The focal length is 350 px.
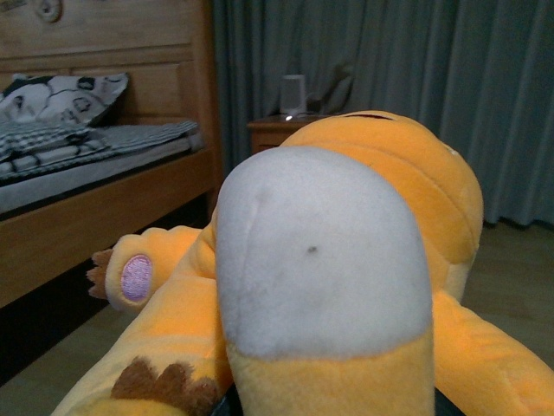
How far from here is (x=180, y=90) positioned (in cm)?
111.5

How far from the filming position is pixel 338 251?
67mm

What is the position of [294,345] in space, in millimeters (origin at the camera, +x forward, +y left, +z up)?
(65, -3, -25)

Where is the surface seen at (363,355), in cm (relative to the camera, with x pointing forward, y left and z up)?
(6.3, -1.6, -2.6)

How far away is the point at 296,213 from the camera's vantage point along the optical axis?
0.227ft

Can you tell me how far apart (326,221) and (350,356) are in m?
0.03

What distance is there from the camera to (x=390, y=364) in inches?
2.54

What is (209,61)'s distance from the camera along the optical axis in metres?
1.07

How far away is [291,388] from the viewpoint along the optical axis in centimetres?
6.5

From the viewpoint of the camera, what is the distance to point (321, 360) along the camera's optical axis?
63 mm

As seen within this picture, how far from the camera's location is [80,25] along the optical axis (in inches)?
43.83

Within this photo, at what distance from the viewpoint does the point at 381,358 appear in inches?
2.51

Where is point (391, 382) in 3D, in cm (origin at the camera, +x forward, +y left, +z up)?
(6.5, -2.2, -3.2)

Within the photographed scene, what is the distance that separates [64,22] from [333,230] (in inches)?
55.85
